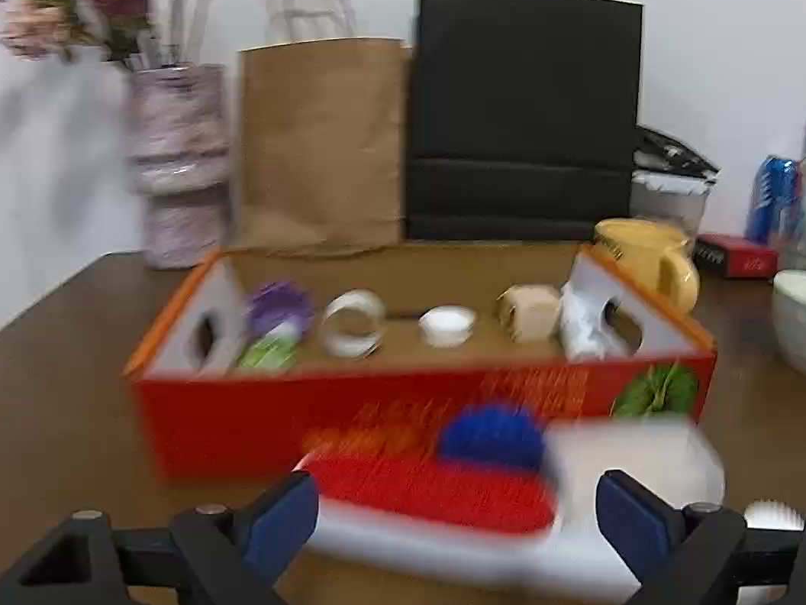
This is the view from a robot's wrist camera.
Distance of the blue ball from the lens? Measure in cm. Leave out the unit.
27.4

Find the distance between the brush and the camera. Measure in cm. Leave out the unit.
25.0

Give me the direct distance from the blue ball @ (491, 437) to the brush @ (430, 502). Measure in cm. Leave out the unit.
4.6

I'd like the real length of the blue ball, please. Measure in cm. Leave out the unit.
5.2

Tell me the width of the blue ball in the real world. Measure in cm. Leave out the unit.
3.3

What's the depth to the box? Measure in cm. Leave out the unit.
28.6

